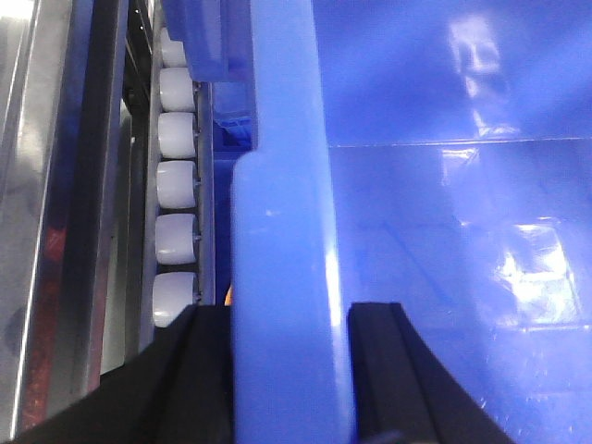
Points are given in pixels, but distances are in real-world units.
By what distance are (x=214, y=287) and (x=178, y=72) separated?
152mm

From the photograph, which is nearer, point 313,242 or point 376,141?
point 313,242

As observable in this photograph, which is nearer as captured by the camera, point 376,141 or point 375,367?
point 375,367

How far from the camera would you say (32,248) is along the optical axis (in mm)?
244

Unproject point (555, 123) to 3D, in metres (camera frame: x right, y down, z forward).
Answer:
(0.173, -0.050, 0.295)

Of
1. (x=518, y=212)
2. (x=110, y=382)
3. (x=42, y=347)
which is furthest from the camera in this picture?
(x=518, y=212)

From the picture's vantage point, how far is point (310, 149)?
91mm

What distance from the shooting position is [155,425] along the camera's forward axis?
68mm

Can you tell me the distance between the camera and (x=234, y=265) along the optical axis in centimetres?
8.2

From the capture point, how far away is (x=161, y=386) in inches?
3.00

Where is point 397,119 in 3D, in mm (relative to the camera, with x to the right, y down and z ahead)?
(69, -50, 282)

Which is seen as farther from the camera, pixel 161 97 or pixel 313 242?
pixel 161 97

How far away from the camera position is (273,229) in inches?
3.30

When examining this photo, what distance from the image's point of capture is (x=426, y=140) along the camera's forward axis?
11.85 inches

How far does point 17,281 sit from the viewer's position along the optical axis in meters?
0.23

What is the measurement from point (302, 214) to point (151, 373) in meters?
0.04

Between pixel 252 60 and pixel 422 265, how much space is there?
205mm

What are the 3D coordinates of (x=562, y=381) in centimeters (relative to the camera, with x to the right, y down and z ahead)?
(15.3, 9.9, 25.3)

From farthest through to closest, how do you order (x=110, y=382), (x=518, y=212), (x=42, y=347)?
(x=518, y=212), (x=42, y=347), (x=110, y=382)

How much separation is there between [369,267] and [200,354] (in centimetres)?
19.9

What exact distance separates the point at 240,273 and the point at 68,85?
264 millimetres

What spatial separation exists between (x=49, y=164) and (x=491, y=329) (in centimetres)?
27.1

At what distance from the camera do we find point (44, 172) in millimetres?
262
